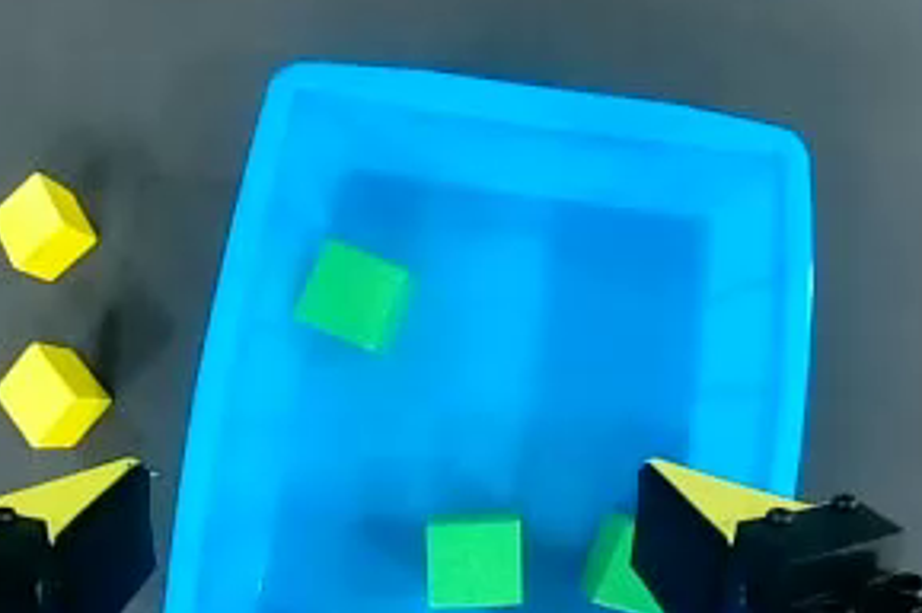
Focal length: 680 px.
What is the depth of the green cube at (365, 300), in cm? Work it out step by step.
Physical span ≈ 3.2 cm
Endpoints: (310, 278), (399, 314)
Span in pixels = √((399 - 310)² + (314 - 278)²) = 96 px
Depth = focal length · physical span / span in pixels = 680 · 3.2 / 96 = 22.7 cm
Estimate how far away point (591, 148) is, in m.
0.203
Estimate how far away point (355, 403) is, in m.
0.242
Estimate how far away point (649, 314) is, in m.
0.240
